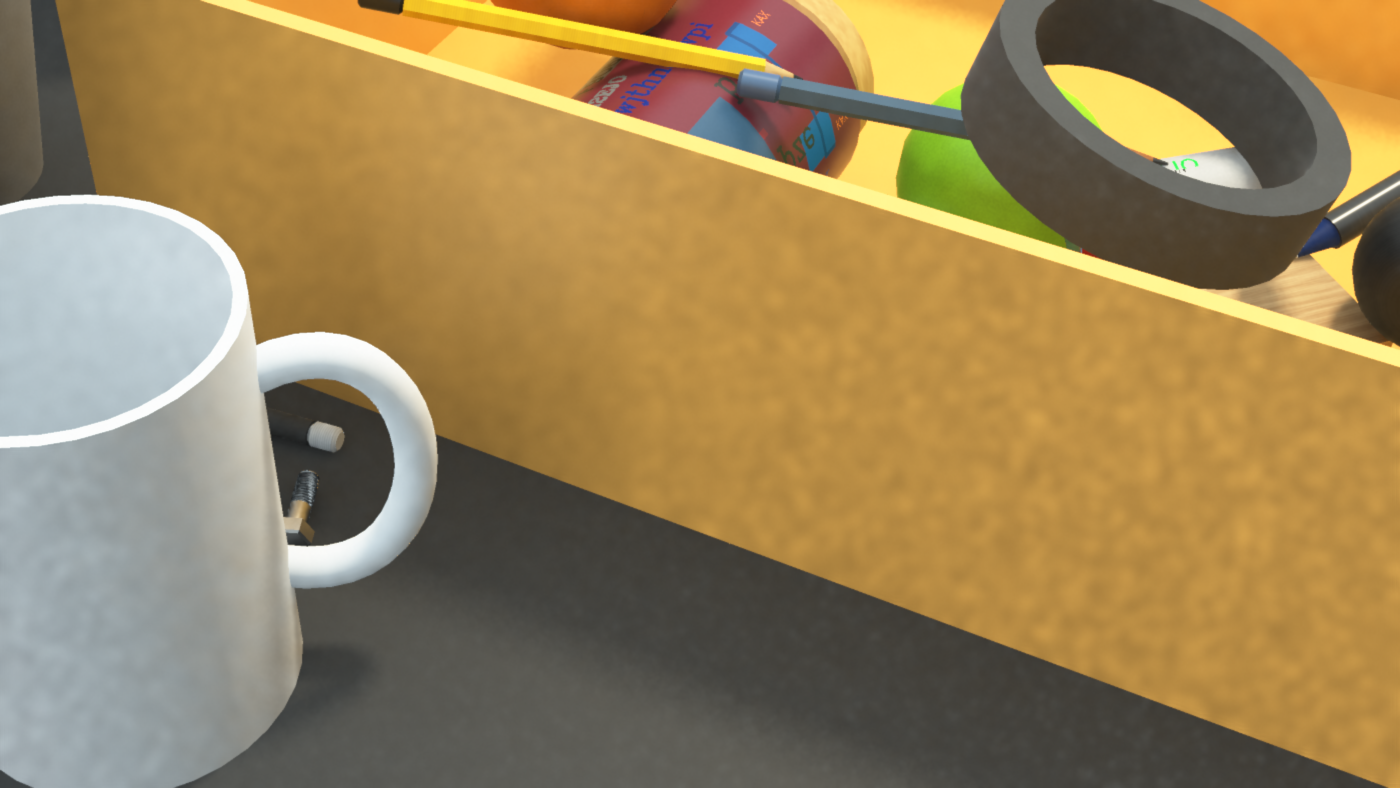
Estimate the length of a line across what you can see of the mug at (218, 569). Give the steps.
Real size ≈ 12.5 cm
Edge pixels: (218, 236), (218, 767)
Apparent size = 767 − 236 = 531 px
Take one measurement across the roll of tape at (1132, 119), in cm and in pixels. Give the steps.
Real size ≈ 9.1 cm
Edge pixels: (985, 39), (1320, 222)
Apparent size = √((1320 − 985)² + (222 − 39)²) = 382 px
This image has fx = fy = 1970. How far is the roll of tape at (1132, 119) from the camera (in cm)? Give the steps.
Depth = focal length × real size ÷ apparent size = 1970 × 9.1 ÷ 382 = 46.9 cm
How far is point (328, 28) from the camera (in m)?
0.475
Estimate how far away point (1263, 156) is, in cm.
51.4
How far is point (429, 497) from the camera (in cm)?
45.9
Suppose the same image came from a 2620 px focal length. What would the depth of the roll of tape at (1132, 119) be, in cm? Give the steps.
Depth = focal length × real size ÷ apparent size = 2620 × 9.1 ÷ 382 = 62.4 cm
